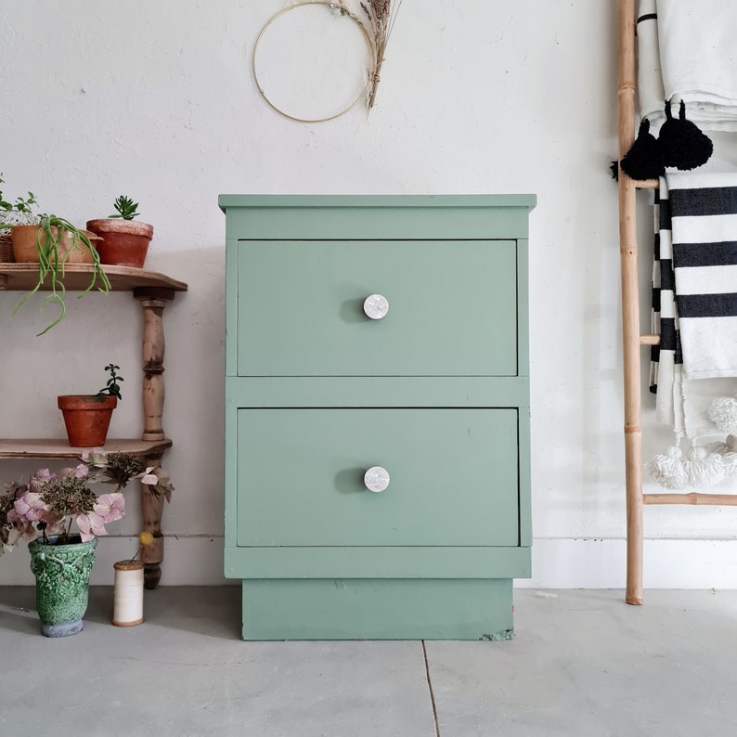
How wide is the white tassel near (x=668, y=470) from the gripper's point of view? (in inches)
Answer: 2.4 in
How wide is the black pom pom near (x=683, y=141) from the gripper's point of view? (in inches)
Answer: 2.8 in
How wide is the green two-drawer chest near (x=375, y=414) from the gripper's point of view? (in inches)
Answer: 16.8 in
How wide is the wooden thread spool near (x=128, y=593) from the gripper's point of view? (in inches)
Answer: 1.7 in
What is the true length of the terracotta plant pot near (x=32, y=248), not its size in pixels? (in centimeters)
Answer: 12.7 cm
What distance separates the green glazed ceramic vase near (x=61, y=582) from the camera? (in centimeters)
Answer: 152.6 cm
